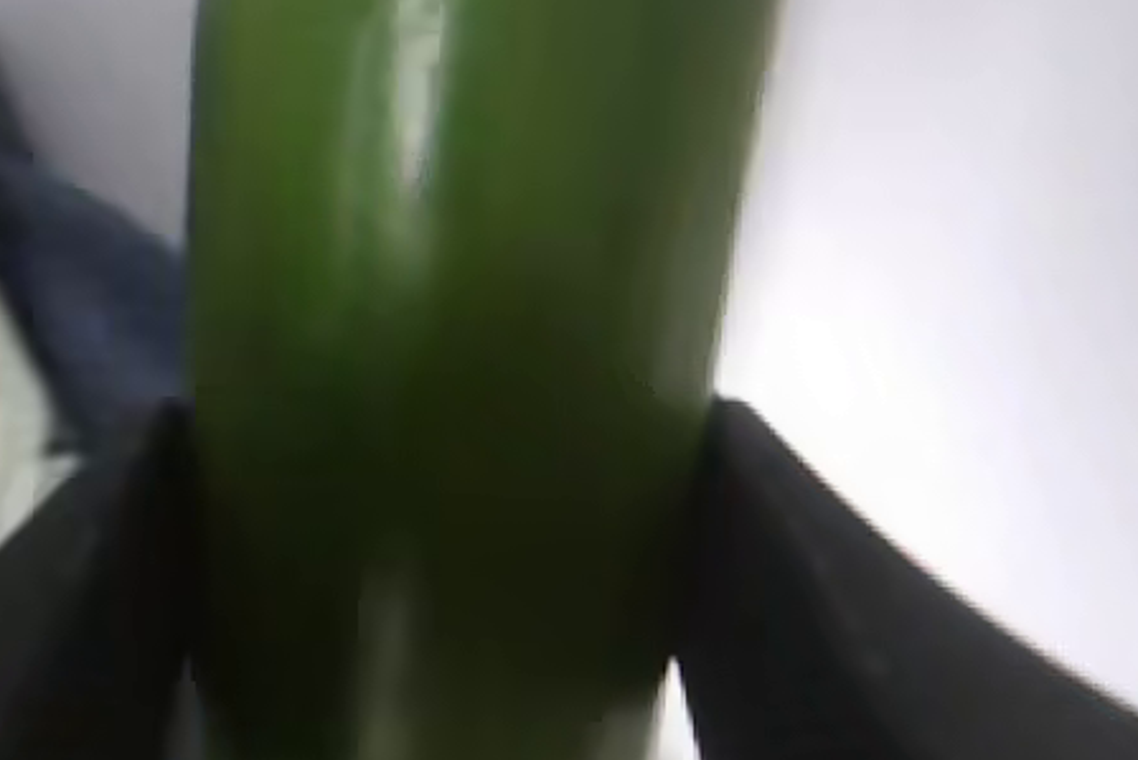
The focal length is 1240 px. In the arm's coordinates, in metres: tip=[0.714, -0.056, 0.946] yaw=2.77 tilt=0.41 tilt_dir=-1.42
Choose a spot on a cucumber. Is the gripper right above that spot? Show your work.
Cucumber: pixel (478, 247)
Spot straight below the gripper: (434, 490)
Offset right in the picture ≈ 0.008 m
Offset up in the picture ≈ 0.027 m
Picture right, in the arm's axes = (cos(yaw), sin(yaw)) = (cos(2.77), sin(2.77)) = (-0.932, 0.363)
Picture up, in the arm's axes = (-sin(yaw), cos(yaw)) = (-0.363, -0.932)
Move = offset right * picture right + offset up * picture up = 0.008 * (-0.932, 0.363) + 0.027 * (-0.363, -0.932) = (-0.017, -0.022) m
Target = tip + move = (0.714, -0.056) + (-0.017, -0.022) = (0.697, -0.078) m
Distance to move = sqrt((-0.017)^2 + (-0.022)^2) = 0.028 m
Lined up (within 0.02 m)? 0.028 >= 0.02, so no
